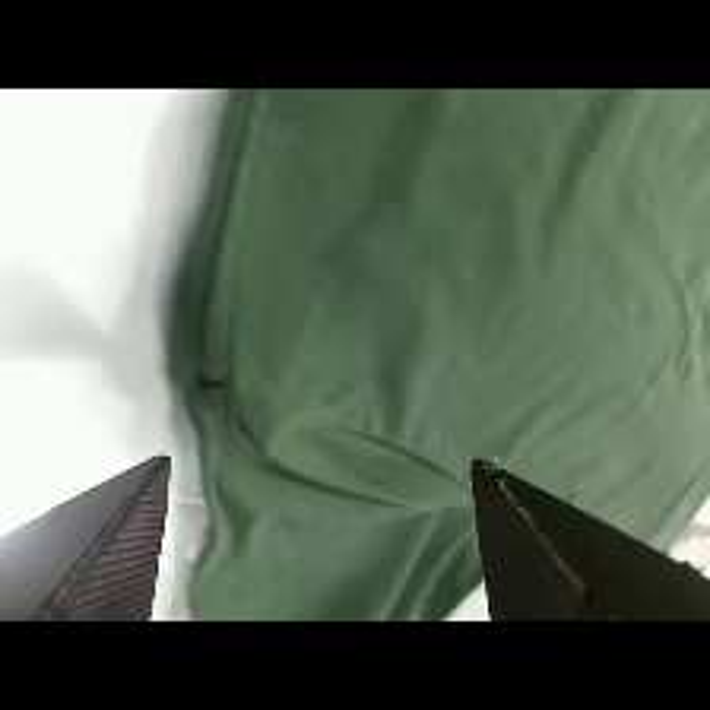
Comparing pixel (400, 508) and pixel (239, 264), the more distant object is pixel (400, 508).
The depth at pixel (511, 375) is 0.321m.
Pixel (359, 115) is at a depth of 0.195m.
Pixel (255, 179) has a depth from the camera of 0.182m.
The range from the camera to pixel (312, 381) is 0.234m.
From where the picture was taken, pixel (340, 366) is about 0.239m away.
A string stretched from pixel (400, 508) to pixel (511, 375) would measure 0.073m.
